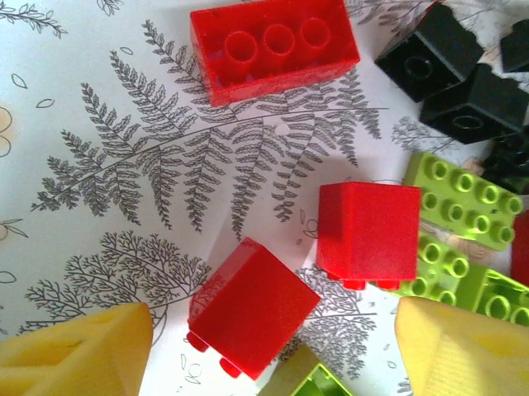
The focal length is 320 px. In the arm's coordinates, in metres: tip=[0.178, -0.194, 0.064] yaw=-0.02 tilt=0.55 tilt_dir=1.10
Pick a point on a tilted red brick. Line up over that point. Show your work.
Tilted red brick: pixel (252, 305)
Going straight down, the gripper lands at: (261, 301)
Error right in the picture ≈ -0.003 m
Error up in the picture ≈ -0.001 m
Picture right, in the arm's axes = (cos(yaw), sin(yaw)) = (cos(-0.02), sin(-0.02)) = (1.000, -0.020)
Picture up, in the arm's axes = (-sin(yaw), cos(yaw)) = (0.020, 1.000)
Move = error right × picture right + error up × picture up = -0.003 × (1.000, -0.020) + (-0.001) × (0.020, 1.000) = (-0.003, -0.001) m
New position = tip + move = (0.178, -0.194) + (-0.003, -0.001) = (0.175, -0.195) m
Distance to move = √((-0.003)² + (-0.001)²) = 0.003 m
Lined up to begin with (within 0.02 m)? 0.003 < 0.02, so yes
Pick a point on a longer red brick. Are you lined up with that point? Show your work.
Longer red brick: pixel (273, 45)
Going straight down, the gripper lands at: (261, 301)
Error right in the picture ≈ 0.011 m
Error up in the picture ≈ 0.098 m
Picture right, in the arm's axes = (cos(yaw), sin(yaw)) = (cos(-0.02), sin(-0.02)) = (1.000, -0.020)
Picture up, in the arm's axes = (-sin(yaw), cos(yaw)) = (0.020, 1.000)
Move = error right × picture right + error up × picture up = 0.011 × (1.000, -0.020) + 0.098 × (0.020, 1.000) = (0.013, 0.098) m
New position = tip + move = (0.178, -0.194) + (0.013, 0.098) = (0.191, -0.096) m
Distance to move = √(0.013² + 0.098²) = 0.099 m
Lined up (within 0.02 m)? 0.099 ≥ 0.02, so no
